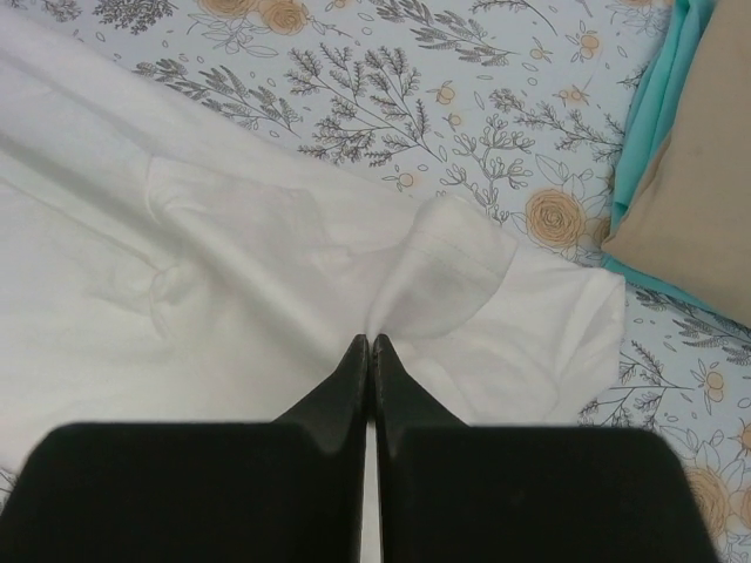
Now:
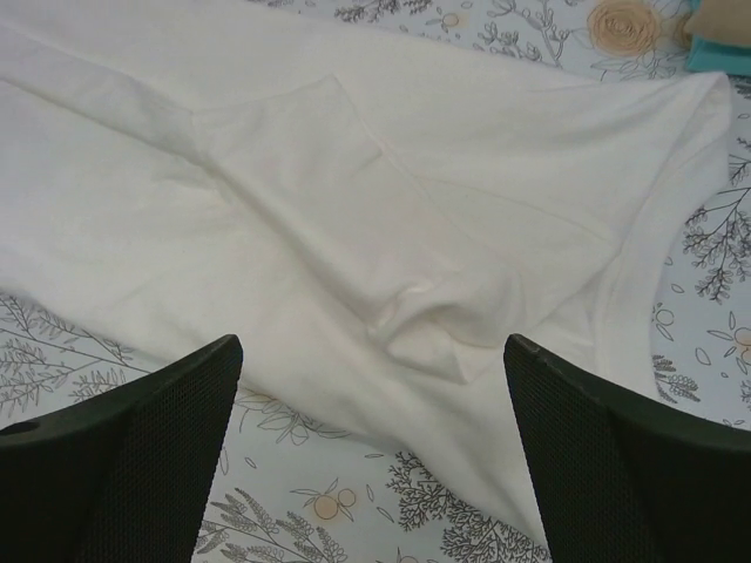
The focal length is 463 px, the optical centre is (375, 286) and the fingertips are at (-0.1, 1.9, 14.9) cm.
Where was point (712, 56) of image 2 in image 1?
[620, 268]
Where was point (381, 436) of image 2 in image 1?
out of view
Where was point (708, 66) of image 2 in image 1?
[616, 270]
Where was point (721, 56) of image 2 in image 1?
[626, 270]
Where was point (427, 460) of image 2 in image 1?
out of view
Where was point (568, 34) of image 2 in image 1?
[508, 216]
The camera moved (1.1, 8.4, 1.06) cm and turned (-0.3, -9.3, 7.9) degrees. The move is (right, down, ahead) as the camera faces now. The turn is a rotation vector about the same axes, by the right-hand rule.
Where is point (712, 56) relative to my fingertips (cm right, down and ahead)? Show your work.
Match in image 1: (620, 268)
Lens distortion: small
Corrected for the turn = (620, 268) rotated by (0.3, 9.3, -7.9) degrees = (720, 221)
Disparity in y = 221 - 56 = 165 px
Pixels from centre = 221 - 286 = -65 px
Depth = (focal length * move down - pixels from centre * move ahead) / disparity = (463 * 8.4 - (-65) * 1.06) / 165 = (3889.2 - (-68.9)) / 165 = 3958.1 / 165 = 24.0 cm
Right of the camera ~ 17.7 cm
Down from the camera ~ -12.1 cm
Offset = (right, down, depth) - fingertips = (17.7, -12.1, 24.0) - (-0.1, 1.9, 14.9) = (17.8, -14.0, 9.1) cm
Between the fingers? no
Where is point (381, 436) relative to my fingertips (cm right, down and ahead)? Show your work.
Match in image 1: out of view, so can't triangulate
Estimated depth ~ 22.3 cm
Right of the camera = (x - centre x) * depth / focal length = (381 - 375) * 22.3 / 463 = 0.3 cm
Down from the camera = (y - centre y) * depth / focal length = (436 - 286) * 22.3 / 463 = 7.2 cm
Offset = (right, down, depth) - fingertips = (0.3, 7.2, 22.3) - (-0.1, 1.9, 14.9) = (0.4, 5.3, 7.4) cm
Between the fingers? no
